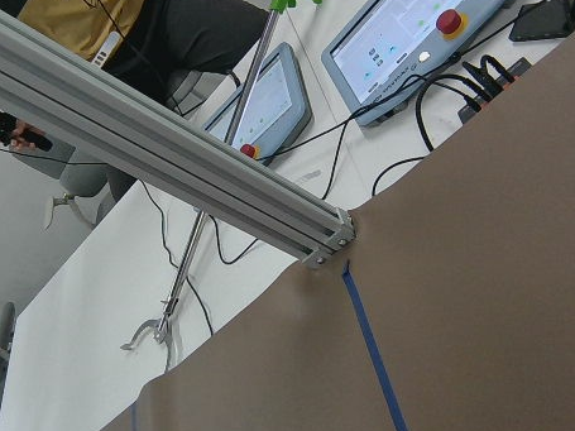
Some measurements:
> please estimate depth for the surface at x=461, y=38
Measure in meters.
The surface at x=461, y=38 sits about 0.734 m away.
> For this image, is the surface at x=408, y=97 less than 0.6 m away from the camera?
no
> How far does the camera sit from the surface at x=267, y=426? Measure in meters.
0.609 m, roughly.
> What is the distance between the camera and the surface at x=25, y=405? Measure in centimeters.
I'd say 136.0 cm.
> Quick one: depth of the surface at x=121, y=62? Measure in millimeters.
Close to 1525 mm.
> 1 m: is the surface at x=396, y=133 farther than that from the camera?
no
